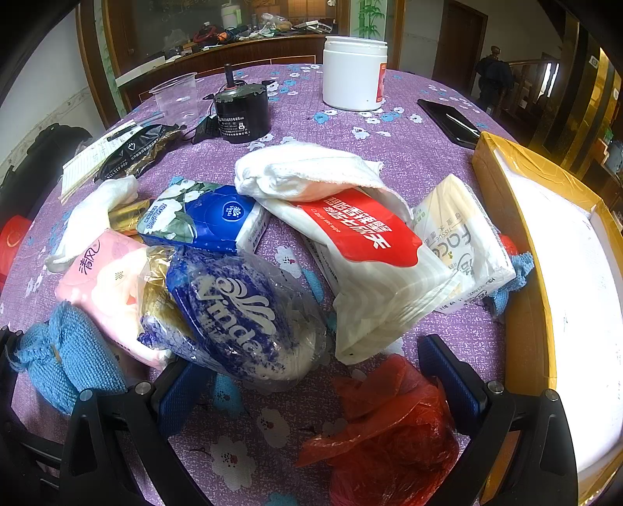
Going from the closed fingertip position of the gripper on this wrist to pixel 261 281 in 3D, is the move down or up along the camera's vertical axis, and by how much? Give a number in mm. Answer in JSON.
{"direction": "up", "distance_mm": 31}

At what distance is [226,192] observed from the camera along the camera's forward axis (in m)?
0.136

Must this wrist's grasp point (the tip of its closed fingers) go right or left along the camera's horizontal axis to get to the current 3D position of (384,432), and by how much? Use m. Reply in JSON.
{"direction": "right", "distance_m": 0.021}

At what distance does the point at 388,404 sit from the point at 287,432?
48 millimetres

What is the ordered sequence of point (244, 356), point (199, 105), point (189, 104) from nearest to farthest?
point (244, 356) < point (189, 104) < point (199, 105)

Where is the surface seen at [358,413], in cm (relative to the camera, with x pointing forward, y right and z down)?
(7.7, 1.5, 5.4)

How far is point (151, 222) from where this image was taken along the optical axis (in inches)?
4.44

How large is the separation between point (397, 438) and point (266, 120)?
0.275m

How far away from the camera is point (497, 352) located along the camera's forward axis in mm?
103

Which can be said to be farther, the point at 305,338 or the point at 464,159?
the point at 464,159

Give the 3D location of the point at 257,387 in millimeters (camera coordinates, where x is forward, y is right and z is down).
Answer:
(89, -25, 50)

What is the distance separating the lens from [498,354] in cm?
10.2

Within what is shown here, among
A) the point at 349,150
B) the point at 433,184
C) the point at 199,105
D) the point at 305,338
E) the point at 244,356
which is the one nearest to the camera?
the point at 244,356

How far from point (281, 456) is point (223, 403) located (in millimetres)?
36

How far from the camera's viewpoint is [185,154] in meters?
0.204

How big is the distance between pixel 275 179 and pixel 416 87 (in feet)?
1.665

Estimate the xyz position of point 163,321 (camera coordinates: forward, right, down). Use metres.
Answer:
(0.070, -0.054, 0.019)

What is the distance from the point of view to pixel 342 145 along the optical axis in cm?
20.7

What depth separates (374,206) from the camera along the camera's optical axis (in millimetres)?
111

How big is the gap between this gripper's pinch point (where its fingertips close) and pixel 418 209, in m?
0.094

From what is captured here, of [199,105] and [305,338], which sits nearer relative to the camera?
[305,338]

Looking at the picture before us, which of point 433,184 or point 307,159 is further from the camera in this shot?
point 433,184

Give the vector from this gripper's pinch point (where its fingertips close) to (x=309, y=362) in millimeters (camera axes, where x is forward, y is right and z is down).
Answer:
(-35, -4, 3)

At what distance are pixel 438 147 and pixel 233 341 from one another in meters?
0.271

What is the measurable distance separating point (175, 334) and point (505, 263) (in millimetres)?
136

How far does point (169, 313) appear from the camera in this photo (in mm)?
72

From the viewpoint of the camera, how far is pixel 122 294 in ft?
0.268
